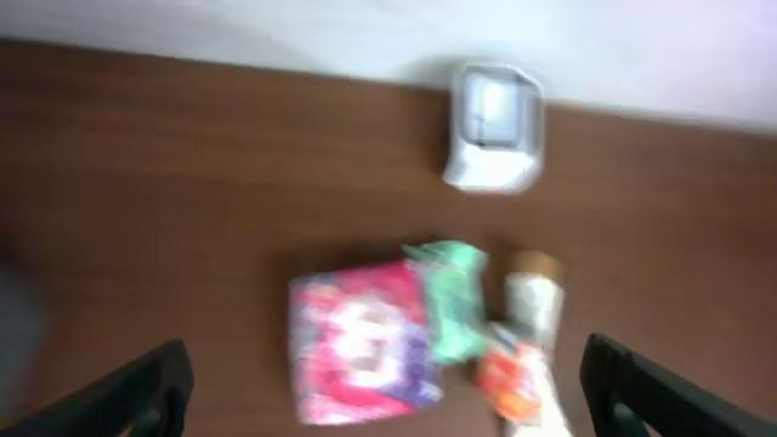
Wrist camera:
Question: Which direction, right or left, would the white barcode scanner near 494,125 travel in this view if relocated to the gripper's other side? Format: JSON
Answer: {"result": "left"}

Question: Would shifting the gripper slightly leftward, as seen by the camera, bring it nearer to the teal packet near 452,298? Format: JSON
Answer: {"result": "no"}

